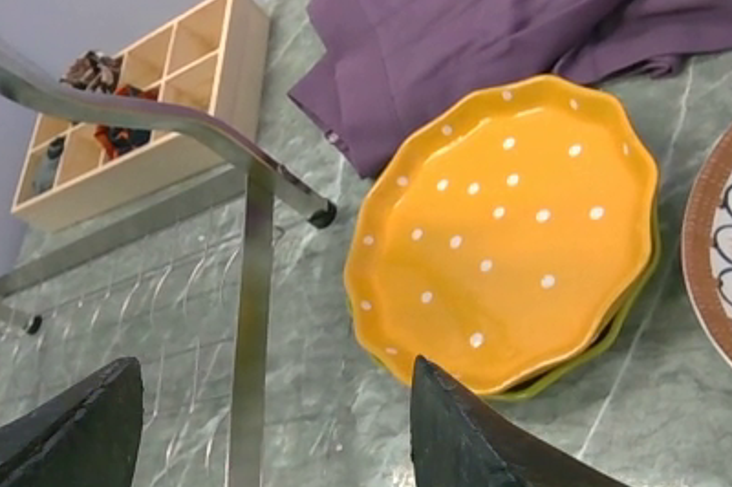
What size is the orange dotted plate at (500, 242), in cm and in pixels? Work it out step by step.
True size ≈ 19.2 cm
Edges: (404, 381), (601, 93)
Size in the image = sqrt((601 - 404)^2 + (381 - 93)^2) = 349 px
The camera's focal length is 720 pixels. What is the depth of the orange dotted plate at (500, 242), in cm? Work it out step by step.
Depth = focal length * true size / size in the image = 720 * 19.2 / 349 = 39.6 cm
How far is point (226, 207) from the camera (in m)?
0.637
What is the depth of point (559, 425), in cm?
38.3
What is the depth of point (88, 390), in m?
0.124
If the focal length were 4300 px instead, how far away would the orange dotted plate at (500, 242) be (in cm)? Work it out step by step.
Depth = focal length * true size / size in the image = 4300 * 19.2 / 349 = 236.6 cm
